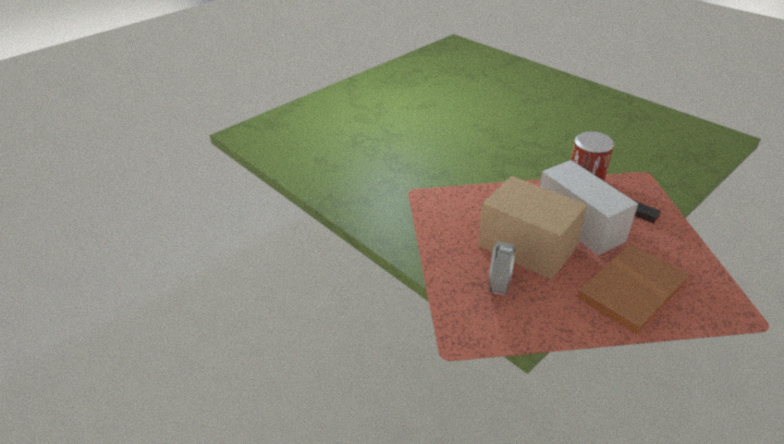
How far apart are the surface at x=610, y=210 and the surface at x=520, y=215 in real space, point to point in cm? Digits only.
16.2
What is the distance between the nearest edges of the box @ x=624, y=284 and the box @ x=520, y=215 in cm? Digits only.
5.4
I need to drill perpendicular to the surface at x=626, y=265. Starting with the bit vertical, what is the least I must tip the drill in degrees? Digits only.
0
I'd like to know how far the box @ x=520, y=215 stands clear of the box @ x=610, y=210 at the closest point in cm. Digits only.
1.5
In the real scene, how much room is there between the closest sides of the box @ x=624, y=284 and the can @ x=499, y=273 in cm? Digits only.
11.0
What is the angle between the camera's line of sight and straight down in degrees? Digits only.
51
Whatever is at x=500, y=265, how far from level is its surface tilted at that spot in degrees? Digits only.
40
